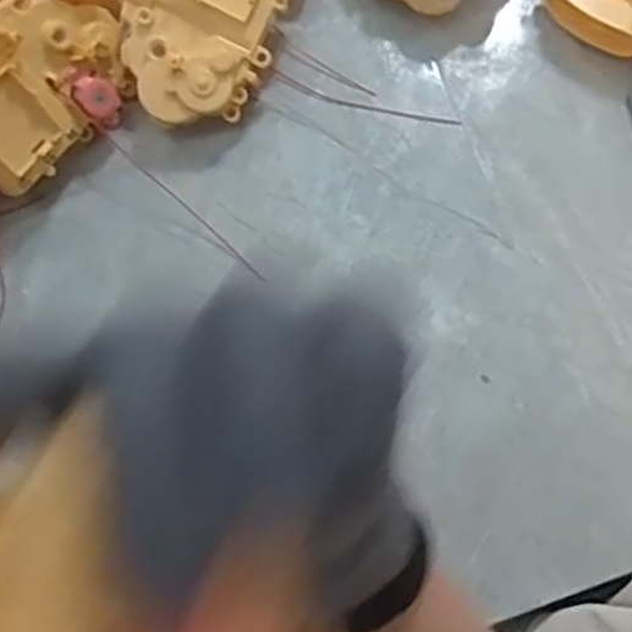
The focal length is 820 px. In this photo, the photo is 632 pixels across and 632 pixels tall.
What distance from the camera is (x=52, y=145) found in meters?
0.40

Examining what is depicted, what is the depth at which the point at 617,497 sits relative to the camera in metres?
0.37

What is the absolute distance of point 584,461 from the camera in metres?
0.38

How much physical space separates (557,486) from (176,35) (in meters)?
0.28

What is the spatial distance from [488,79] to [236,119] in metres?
0.13

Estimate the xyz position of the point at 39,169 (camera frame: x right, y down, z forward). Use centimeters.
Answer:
(-13.3, -7.1, 39.6)

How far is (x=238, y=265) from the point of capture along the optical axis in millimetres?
406

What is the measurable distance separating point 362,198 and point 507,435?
13.5 cm

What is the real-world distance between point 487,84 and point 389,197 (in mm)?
80

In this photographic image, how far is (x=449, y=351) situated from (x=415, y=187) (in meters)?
0.09

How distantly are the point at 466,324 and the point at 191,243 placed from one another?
142mm

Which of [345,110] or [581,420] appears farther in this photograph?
[345,110]

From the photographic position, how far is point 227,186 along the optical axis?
41.7 centimetres

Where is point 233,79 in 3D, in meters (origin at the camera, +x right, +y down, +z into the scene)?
(-0.040, -0.116, 0.396)

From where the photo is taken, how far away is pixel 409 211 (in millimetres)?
406

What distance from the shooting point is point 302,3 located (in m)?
0.43

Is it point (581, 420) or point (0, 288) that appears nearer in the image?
point (581, 420)

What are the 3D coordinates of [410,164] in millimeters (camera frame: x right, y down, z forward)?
(48, -77, 411)

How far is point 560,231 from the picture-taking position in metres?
0.40

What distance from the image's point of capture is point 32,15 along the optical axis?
15.03 inches
